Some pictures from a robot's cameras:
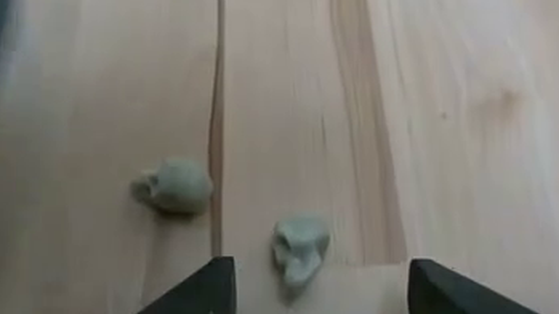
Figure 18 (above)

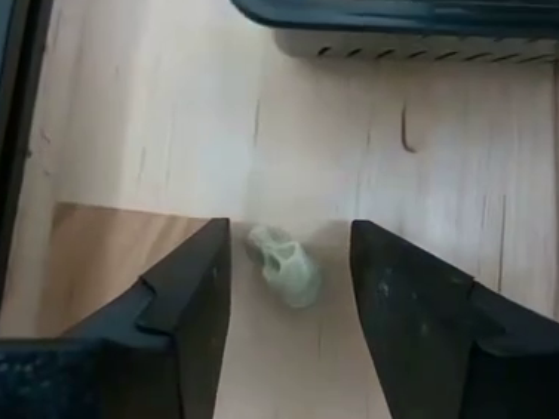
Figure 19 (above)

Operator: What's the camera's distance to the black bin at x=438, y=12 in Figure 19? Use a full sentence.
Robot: The black bin at x=438, y=12 in Figure 19 sits 6.7 cm from the camera.
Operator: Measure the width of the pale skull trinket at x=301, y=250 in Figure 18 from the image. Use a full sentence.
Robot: Width-wise, the pale skull trinket at x=301, y=250 in Figure 18 comes in at 1.2 cm.
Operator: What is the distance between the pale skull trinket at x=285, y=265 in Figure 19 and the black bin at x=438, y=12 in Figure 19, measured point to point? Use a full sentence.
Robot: In the real scene, the pale skull trinket at x=285, y=265 in Figure 19 and the black bin at x=438, y=12 in Figure 19 are separated by 6.5 cm, point to point.
